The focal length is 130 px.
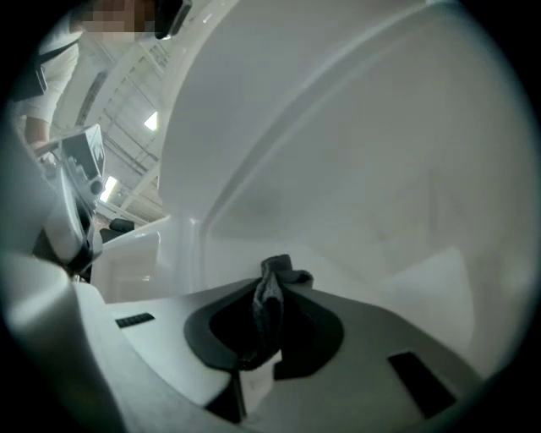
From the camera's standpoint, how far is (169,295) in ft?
0.28

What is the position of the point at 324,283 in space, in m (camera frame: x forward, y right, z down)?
(0.159, 0.075, 0.095)

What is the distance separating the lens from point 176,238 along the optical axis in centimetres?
11.2

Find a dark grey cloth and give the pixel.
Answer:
(273, 291)

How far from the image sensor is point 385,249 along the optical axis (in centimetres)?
11.8

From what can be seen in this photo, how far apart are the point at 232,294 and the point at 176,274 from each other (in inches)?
2.59

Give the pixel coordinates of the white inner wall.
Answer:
(363, 195)

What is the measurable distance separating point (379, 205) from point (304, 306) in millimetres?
148

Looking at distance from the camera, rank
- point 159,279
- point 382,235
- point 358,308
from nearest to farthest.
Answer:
1. point 358,308
2. point 159,279
3. point 382,235

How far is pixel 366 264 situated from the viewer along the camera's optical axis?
0.428 feet

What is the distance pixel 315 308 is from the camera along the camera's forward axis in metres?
0.06

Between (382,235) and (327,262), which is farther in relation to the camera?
(327,262)

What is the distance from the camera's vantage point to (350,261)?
145mm

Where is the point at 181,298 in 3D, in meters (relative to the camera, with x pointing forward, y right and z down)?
(0.060, -0.053, 0.049)

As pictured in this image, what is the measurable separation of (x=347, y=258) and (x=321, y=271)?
4.0 cm

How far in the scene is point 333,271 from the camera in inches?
6.16

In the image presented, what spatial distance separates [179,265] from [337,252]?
0.614 feet

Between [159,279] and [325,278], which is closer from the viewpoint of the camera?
[159,279]

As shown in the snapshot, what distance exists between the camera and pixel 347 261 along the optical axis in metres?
0.15
